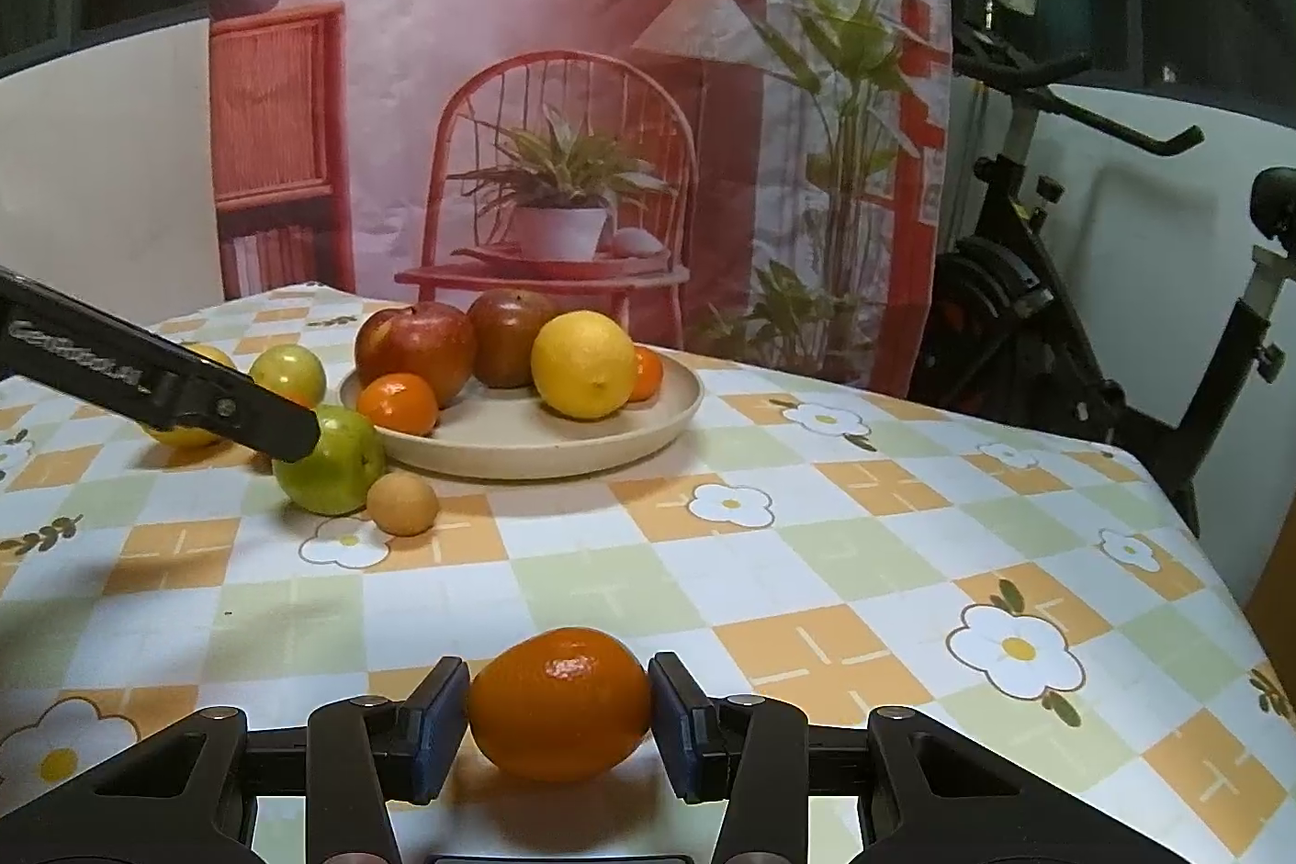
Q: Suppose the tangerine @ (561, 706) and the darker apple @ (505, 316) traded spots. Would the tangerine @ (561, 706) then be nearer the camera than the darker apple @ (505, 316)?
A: no
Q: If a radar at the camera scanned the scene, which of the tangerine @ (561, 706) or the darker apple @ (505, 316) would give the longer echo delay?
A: the darker apple
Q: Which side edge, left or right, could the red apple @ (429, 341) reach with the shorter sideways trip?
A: left
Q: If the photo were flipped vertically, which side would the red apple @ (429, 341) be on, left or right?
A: left
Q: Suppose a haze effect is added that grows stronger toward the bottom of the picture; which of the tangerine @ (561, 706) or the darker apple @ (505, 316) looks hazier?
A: the tangerine
